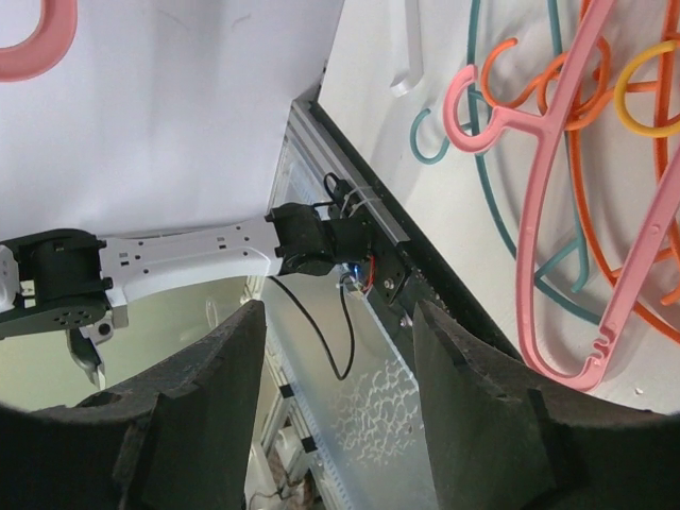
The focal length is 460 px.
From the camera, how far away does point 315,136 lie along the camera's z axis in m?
0.753

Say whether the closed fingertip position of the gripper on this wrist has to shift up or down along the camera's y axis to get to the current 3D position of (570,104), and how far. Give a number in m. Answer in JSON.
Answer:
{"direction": "up", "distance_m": 0.131}

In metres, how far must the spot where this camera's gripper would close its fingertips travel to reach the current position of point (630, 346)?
0.312

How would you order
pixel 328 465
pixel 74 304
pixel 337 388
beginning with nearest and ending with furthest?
pixel 74 304 → pixel 337 388 → pixel 328 465

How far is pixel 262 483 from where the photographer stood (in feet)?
3.538

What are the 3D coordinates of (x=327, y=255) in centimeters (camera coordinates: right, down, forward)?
(-1.5, 0.1, 58.6)

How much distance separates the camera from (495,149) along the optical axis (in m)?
0.445

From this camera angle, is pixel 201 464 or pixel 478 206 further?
pixel 478 206

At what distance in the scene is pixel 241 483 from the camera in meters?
0.115

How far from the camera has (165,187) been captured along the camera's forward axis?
2.703ft

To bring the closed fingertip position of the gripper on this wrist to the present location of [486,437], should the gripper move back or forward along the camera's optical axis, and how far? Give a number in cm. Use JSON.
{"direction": "back", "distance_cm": 7.3}

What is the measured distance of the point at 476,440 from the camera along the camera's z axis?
0.082m

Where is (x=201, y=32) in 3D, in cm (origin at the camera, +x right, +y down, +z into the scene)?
(-20.1, -32.4, 66.4)

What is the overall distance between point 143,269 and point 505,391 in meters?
0.474

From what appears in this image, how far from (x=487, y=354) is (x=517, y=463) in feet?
0.122

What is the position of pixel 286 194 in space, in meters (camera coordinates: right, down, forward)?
(-0.102, -0.115, 0.877)

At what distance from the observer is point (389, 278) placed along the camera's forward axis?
1.985ft

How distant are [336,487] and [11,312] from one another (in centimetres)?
63.4

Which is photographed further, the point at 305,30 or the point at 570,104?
the point at 305,30

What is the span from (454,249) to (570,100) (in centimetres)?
20.9

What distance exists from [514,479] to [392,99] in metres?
0.558

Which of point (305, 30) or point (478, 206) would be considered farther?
point (305, 30)

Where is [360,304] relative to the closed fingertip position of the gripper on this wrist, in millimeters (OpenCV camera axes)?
(31, 57, 541)

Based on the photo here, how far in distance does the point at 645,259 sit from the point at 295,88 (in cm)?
63.7

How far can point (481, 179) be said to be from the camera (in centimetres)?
44.3

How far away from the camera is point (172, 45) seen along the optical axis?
0.661 m

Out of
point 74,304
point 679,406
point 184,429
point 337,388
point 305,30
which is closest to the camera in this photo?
point 184,429
